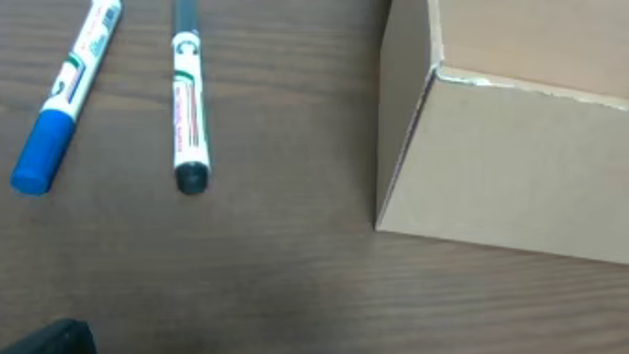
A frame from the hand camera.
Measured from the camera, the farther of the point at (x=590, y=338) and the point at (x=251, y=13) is the point at (x=251, y=13).
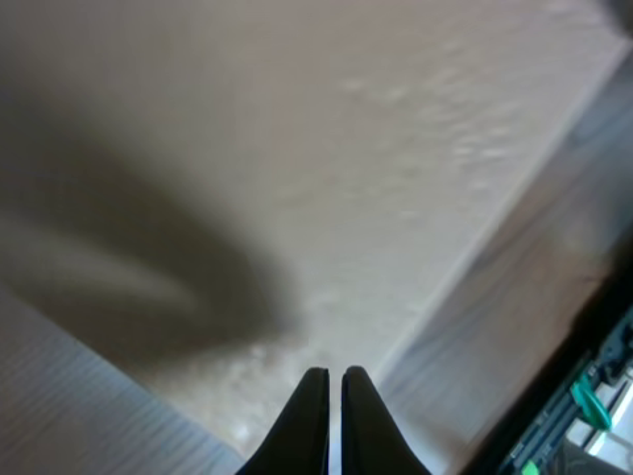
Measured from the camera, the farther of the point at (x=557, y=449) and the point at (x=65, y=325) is the point at (x=557, y=449).
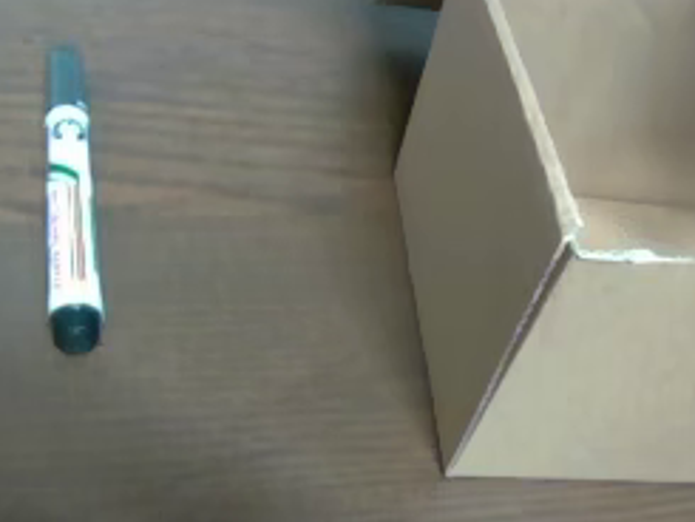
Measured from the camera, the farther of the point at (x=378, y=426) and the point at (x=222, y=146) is the point at (x=222, y=146).
